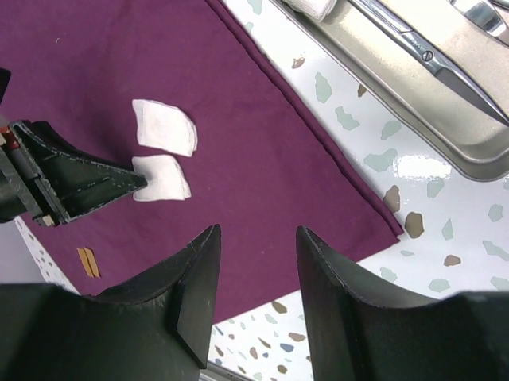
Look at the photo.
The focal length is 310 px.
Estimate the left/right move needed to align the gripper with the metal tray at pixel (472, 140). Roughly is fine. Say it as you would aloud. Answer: Right by twelve centimetres.
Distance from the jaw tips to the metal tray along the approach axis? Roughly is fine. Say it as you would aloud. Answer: Six centimetres.
